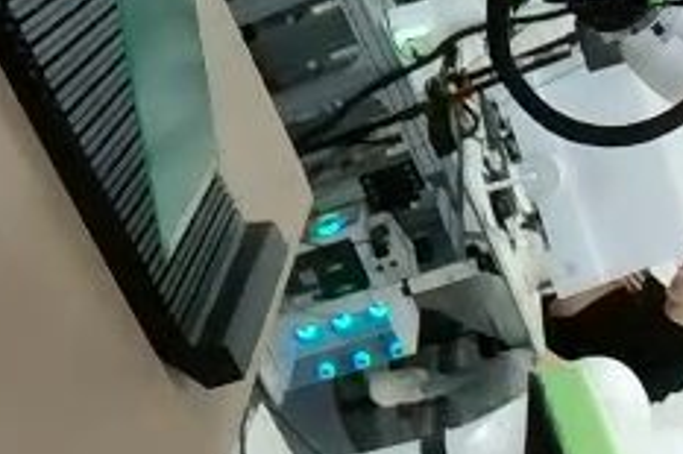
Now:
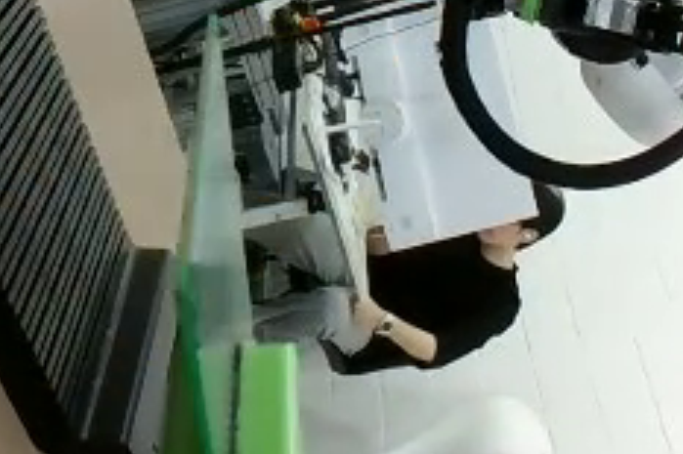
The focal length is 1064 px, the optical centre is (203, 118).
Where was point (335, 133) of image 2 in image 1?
[496, 190]
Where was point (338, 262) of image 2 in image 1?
[517, 322]
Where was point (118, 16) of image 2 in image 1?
[233, 54]
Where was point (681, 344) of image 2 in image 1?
out of view
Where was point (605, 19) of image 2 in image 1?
out of view
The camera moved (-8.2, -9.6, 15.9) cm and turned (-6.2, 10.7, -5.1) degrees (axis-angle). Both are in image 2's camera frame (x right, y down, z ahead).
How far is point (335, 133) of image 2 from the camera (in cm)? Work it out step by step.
Same point in image 1: (496, 190)
Lens distortion: too large to triangulate
Depth by eye ≈ 267.4 cm
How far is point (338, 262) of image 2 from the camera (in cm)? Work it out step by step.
Same point in image 1: (517, 322)
Lens distortion: too large to triangulate
Depth by eye ≈ 284.5 cm
